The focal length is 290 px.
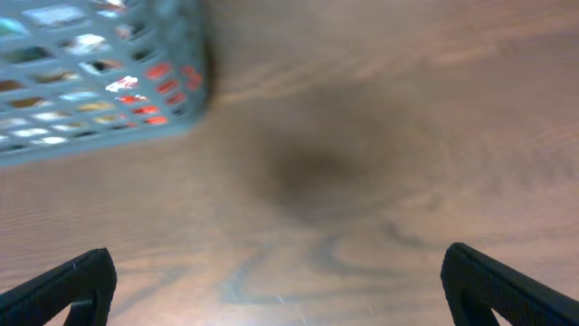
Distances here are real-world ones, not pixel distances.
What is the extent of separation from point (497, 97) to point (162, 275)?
43.5 centimetres

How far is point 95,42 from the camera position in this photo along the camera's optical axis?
0.193 m

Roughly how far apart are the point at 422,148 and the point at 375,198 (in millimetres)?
83

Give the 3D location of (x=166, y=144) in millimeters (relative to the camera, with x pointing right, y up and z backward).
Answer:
(-143, 21, -348)

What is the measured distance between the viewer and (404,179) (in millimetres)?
322

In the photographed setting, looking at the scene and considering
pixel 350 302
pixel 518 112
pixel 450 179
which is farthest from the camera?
pixel 518 112

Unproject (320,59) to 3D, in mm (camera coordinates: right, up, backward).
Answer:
(45, 136, -389)

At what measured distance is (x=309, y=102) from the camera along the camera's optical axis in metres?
0.363

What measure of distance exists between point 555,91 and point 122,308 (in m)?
0.547

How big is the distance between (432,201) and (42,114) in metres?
0.385

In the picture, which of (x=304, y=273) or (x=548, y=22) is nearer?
(x=304, y=273)

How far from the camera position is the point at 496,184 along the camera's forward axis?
1.041 ft

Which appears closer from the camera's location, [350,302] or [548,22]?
[350,302]

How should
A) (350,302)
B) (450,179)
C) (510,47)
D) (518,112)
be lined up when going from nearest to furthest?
(350,302)
(450,179)
(518,112)
(510,47)

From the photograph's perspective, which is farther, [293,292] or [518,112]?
[518,112]

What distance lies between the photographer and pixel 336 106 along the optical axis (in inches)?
14.19

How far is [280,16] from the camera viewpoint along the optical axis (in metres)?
0.420

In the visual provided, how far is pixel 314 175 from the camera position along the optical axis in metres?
0.328

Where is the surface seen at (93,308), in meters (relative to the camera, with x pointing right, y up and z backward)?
(-0.057, -0.043, -0.086)

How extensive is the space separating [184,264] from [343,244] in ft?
0.533

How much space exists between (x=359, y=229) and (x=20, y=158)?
38.2 centimetres

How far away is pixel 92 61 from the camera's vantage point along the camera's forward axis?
0.671ft

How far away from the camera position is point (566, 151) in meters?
0.329
